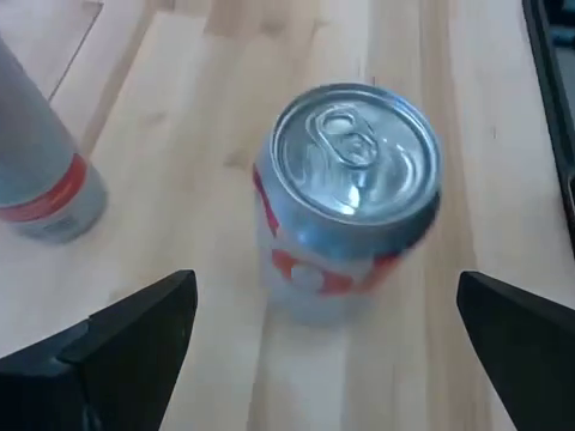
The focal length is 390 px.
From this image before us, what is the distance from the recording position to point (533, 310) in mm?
78

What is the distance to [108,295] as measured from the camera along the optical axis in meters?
0.218

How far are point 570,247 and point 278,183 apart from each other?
0.226 metres

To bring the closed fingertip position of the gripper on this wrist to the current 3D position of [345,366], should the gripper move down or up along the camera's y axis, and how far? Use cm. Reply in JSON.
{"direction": "down", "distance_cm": 6.1}

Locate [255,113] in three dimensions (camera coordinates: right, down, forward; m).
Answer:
(-0.023, -0.074, 0.281)

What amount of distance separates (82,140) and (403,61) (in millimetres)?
248

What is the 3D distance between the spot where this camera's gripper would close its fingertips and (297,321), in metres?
0.114

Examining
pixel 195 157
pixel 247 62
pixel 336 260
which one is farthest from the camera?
pixel 247 62

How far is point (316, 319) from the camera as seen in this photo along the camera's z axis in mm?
217

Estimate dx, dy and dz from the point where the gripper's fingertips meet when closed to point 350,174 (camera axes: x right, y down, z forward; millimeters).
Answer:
(7, -33, 10)

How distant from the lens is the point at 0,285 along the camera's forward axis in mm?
217

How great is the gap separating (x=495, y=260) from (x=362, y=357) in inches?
4.15

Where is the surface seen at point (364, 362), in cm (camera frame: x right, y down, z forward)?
(4.2, 7.9, 20.8)

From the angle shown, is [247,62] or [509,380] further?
[247,62]

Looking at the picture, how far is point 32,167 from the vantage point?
0.178m

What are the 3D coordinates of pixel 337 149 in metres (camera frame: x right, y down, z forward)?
(0.016, -0.021, 0.121)

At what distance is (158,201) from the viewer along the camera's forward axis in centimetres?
24.5

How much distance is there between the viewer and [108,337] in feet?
0.220

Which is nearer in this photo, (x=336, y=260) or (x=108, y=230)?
(x=336, y=260)

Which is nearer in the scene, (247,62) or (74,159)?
(74,159)

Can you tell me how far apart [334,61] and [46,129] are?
214 mm

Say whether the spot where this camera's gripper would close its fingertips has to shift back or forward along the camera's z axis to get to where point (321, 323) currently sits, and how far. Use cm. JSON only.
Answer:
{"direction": "forward", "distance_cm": 10.7}

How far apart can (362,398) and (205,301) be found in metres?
0.099

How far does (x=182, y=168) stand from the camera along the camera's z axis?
10.12 inches

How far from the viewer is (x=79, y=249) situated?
22.9 centimetres

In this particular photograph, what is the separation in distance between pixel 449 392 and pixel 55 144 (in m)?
0.235

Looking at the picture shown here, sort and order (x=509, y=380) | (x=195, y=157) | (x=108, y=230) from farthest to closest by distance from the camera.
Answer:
(x=195, y=157) → (x=108, y=230) → (x=509, y=380)
